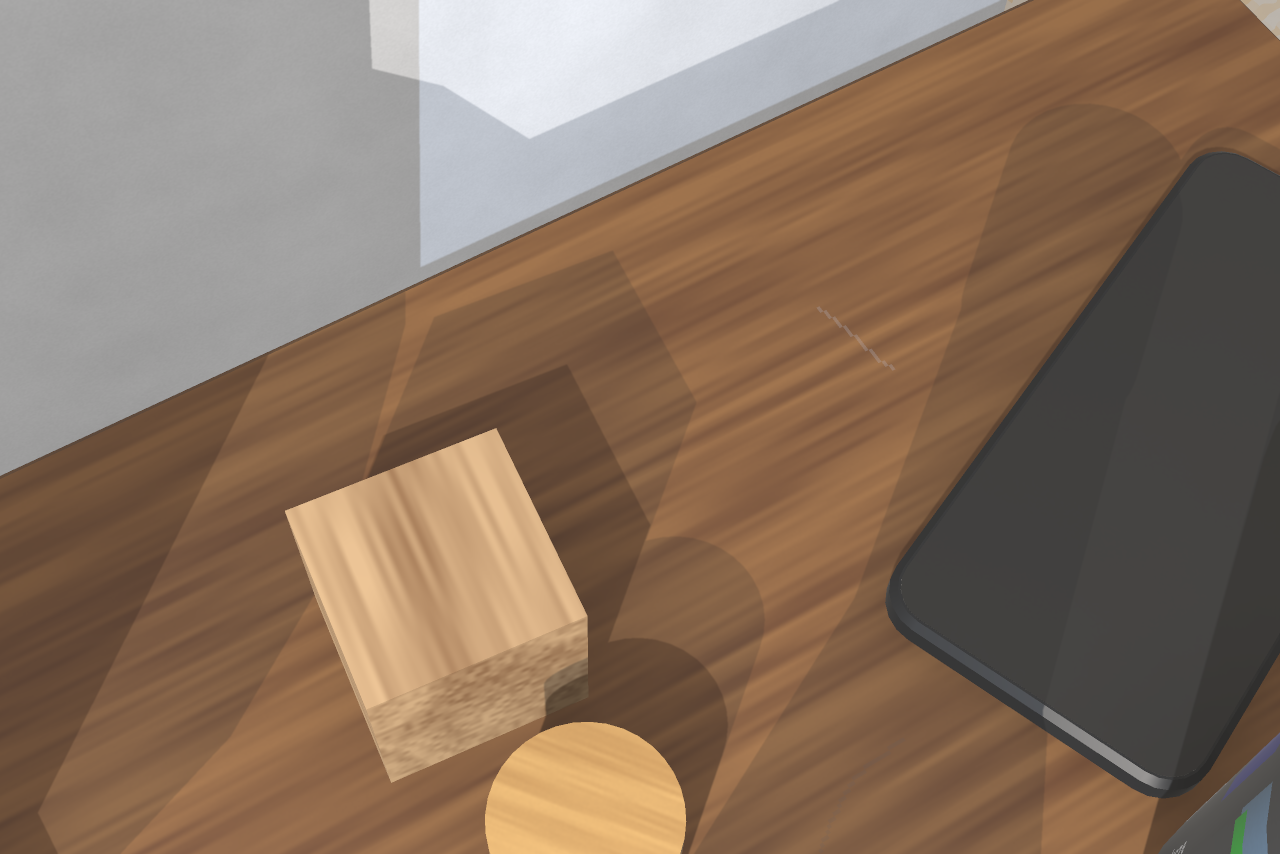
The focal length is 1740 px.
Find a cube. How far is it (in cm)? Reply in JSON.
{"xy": [444, 602], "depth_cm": 29.7}
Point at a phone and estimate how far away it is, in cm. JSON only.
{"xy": [1130, 503], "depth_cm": 34.5}
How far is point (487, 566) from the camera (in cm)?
30.1
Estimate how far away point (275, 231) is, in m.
0.431
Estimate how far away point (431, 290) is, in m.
0.376
